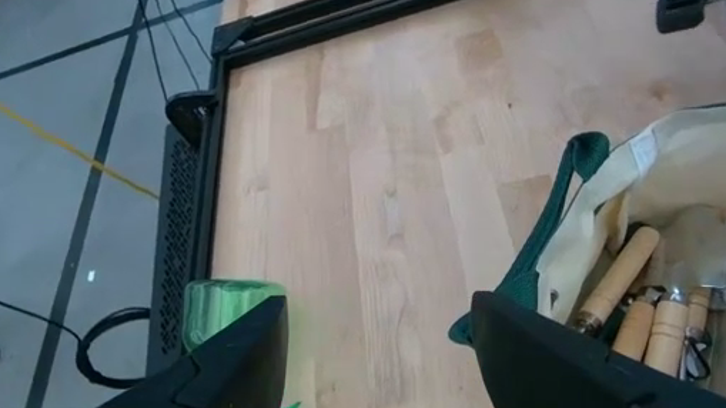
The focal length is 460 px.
[request] How far to the side of the end effector does the bag at 705,159 lie? Roughly is fine. Say it as you would aloud.
[reply] Right nine inches.
[request] What is the distance between the camera and the bag at 705,159? Roughly is fine. Say it as you would aloud.
[reply] Eleven inches.
